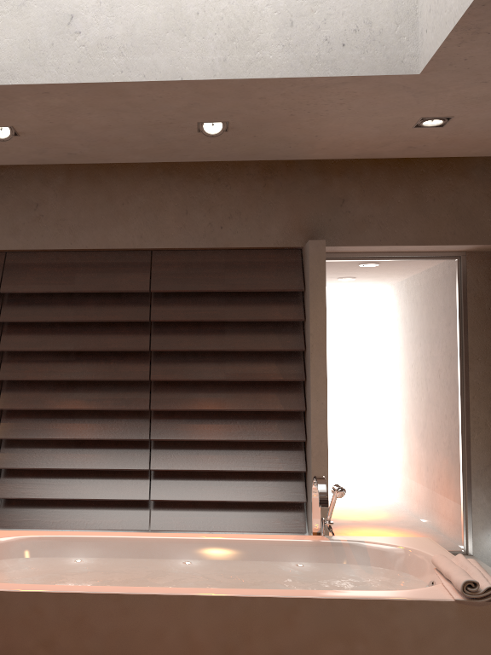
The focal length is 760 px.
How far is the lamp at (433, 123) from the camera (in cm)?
395.9
